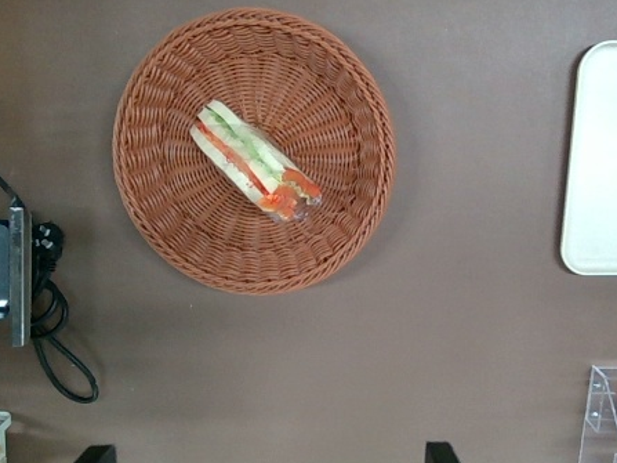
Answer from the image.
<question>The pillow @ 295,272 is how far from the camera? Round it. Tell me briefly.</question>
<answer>There isn't a pillow in this view.</answer>
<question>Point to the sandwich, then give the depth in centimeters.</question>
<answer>254,162, 51 cm</answer>
